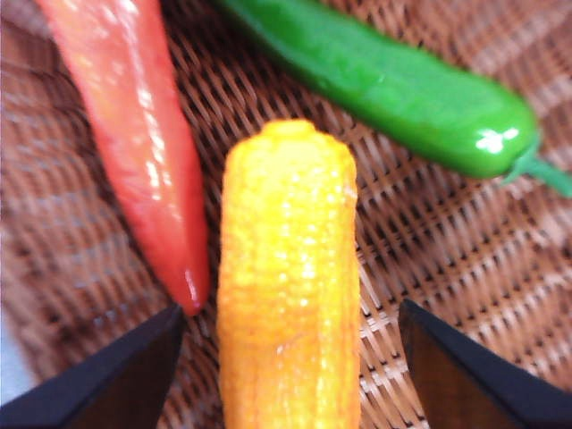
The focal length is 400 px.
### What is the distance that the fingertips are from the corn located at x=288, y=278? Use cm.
1.3 centimeters

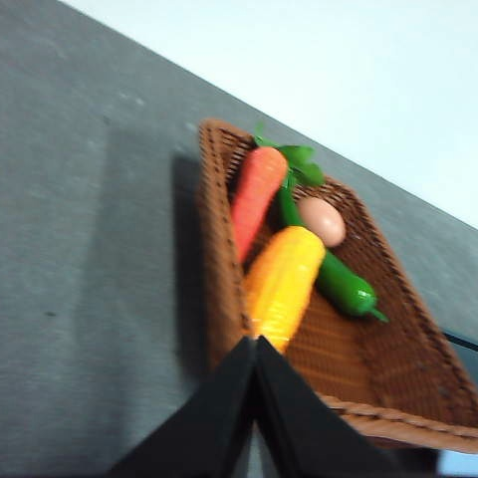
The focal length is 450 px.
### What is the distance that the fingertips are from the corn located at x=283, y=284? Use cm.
16.9 centimeters

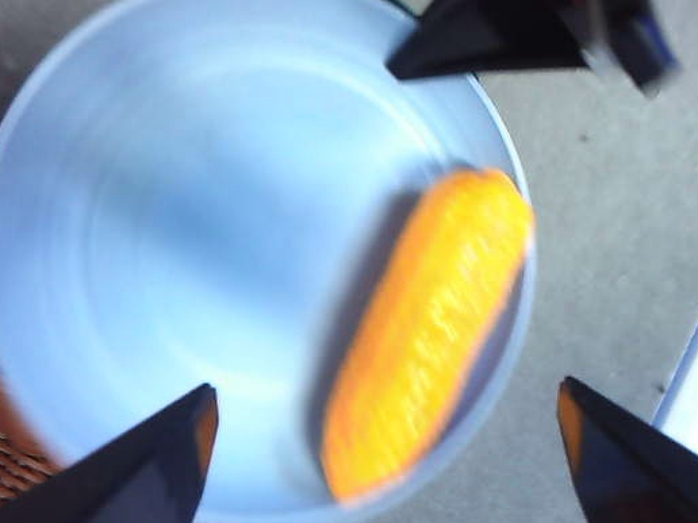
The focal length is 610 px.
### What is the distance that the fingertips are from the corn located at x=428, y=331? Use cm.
12.7 centimeters

